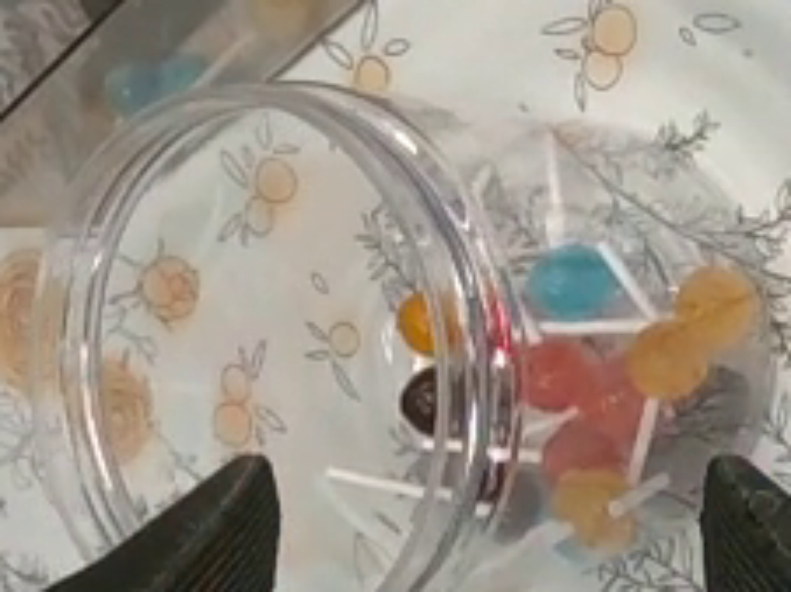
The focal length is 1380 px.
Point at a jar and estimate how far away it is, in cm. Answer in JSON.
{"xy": [484, 338], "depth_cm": 17.6}
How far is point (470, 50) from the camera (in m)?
0.287
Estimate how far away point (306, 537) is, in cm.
31.9
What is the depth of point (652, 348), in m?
0.239
